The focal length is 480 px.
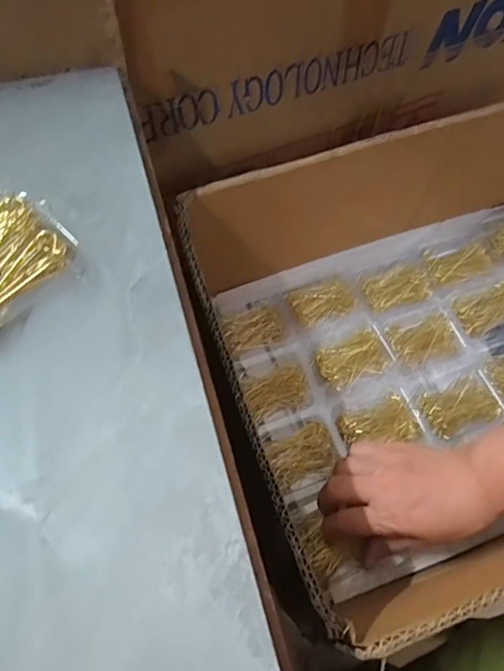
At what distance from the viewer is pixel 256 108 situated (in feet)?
1.50

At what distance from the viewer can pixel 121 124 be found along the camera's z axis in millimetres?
307

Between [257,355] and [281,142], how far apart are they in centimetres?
22.4

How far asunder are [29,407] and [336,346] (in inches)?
13.33

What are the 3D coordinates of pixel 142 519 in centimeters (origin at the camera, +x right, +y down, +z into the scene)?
(-4.5, 7.6, 19.9)

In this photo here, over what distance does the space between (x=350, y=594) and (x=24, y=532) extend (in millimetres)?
323

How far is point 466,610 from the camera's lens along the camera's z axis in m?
0.25

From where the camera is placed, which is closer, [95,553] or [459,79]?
[95,553]

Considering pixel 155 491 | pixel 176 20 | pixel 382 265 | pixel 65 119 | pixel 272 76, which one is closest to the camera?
pixel 155 491

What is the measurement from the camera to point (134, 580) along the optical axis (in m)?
0.18

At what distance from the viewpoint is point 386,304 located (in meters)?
0.53

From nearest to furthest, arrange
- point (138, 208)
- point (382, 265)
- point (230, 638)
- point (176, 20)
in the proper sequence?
point (230, 638) → point (138, 208) → point (176, 20) → point (382, 265)

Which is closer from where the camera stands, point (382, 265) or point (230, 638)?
point (230, 638)

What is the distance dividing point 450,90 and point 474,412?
14.80 inches

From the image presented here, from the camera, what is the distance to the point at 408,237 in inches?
21.90

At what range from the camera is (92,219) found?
27.0 centimetres

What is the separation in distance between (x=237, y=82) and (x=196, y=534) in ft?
1.26

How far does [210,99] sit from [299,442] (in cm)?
32.1

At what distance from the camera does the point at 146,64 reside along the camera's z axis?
0.38 m

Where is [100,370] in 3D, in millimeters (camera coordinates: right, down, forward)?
(-71, 16, 228)

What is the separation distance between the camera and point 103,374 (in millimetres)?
227

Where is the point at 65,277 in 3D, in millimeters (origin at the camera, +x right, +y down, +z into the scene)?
(-95, -30, 246)

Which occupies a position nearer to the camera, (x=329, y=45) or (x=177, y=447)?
(x=177, y=447)
